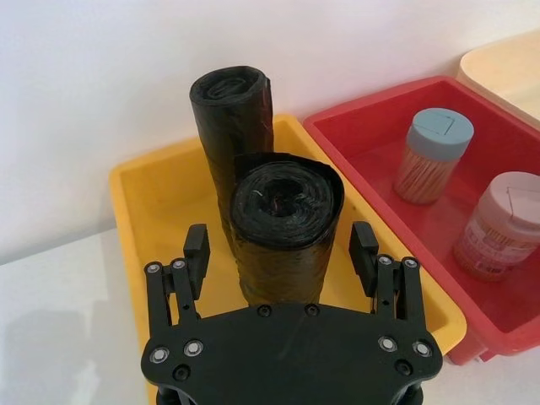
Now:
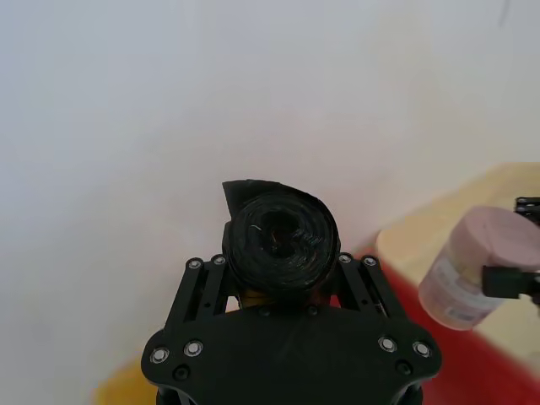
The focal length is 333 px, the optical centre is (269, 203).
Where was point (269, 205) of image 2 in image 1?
moved
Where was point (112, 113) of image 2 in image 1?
out of view
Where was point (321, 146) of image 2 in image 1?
out of view
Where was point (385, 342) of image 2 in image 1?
on the gripper
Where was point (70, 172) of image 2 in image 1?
out of view
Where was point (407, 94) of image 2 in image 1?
out of view
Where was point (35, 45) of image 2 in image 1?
out of view
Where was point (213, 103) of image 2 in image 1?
out of view
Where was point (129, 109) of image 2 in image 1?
out of view
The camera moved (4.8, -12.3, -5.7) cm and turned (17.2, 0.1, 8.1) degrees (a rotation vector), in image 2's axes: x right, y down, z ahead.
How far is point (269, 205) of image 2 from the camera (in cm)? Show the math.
Same point in image 1: it moved, so can't triangulate
Depth by eye ≈ 14.8 cm
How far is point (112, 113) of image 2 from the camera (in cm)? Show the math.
Same point in image 1: out of view, so can't triangulate
Depth by eye ≈ 24.9 cm
